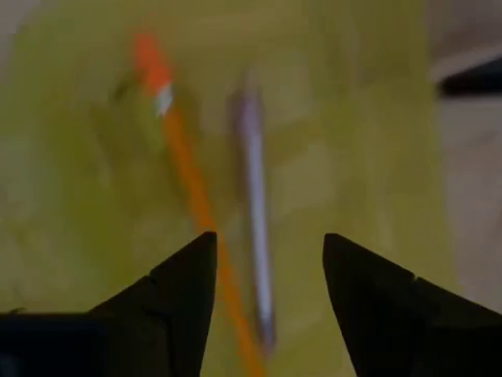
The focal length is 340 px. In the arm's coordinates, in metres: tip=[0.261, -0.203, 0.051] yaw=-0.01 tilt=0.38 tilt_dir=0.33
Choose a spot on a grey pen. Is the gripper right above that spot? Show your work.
Grey pen: pixel (252, 209)
Spot straight below the gripper: (221, 205)
Gap right in the image ≈ 0.016 m
Gap up in the image ≈ -0.003 m
Image right, in the arm's axes = (cos(yaw), sin(yaw)) = (cos(-0.01), sin(-0.01)) = (1.000, -0.010)
Image up, in the arm's axes = (-sin(yaw), cos(yaw)) = (0.010, 1.000)
Move = gap right · image right + gap up · image up = 0.016 · (1.000, -0.010) + (-0.003) · (0.010, 1.000) = (0.016, -0.003) m
Goal = tip + move = (0.261, -0.203) + (0.016, -0.003) = (0.277, -0.206) m
Distance to move = √(0.016² + (-0.003)²) = 0.016 m
Lined up (within 0.02 m)? 0.016 < 0.02, so yes
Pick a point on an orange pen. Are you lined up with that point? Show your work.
Orange pen: pixel (181, 157)
Spot straight below the gripper: (221, 205)
Gap right in the image ≈ -0.018 m
Gap up in the image ≈ 0.025 m
Image right, in the arm's axes = (cos(yaw), sin(yaw)) = (cos(-0.01), sin(-0.01)) = (1.000, -0.010)
Image up, in the arm's axes = (-sin(yaw), cos(yaw)) = (0.010, 1.000)
Move = gap right · image right + gap up · image up = -0.018 · (1.000, -0.010) + 0.025 · (0.010, 1.000) = (-0.018, 0.025) m
Goal = tip + move = (0.261, -0.203) + (-0.018, 0.025) = (0.243, -0.178) m
Distance to move = √((-0.018)² + 0.025²) = 0.031 m
Lined up (within 0.02 m)? 0.031 ≥ 0.02, so no
